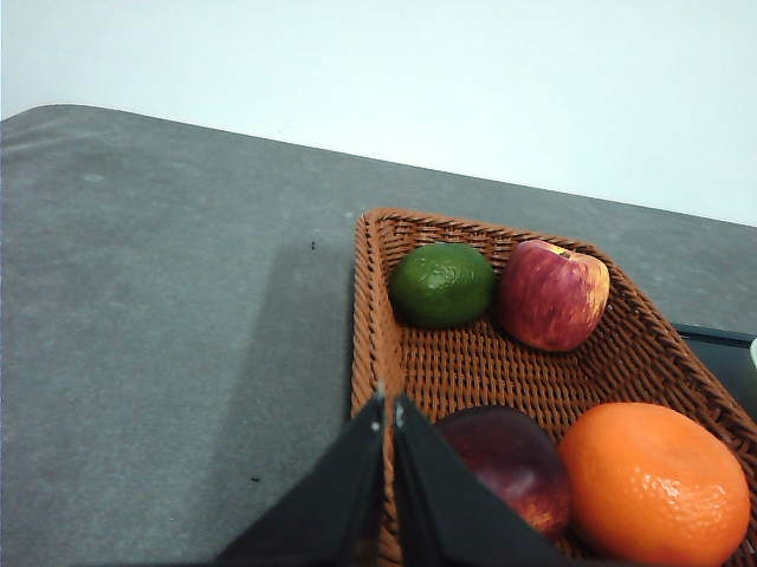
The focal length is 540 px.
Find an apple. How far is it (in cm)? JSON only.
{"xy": [552, 286], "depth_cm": 34.0}
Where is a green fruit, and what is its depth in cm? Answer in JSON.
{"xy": [442, 282], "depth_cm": 34.3}
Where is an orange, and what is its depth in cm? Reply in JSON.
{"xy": [658, 489], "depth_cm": 20.9}
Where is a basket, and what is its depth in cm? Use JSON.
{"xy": [634, 359], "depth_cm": 33.6}
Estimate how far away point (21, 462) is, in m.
0.237
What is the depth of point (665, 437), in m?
0.229
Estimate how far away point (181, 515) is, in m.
0.232
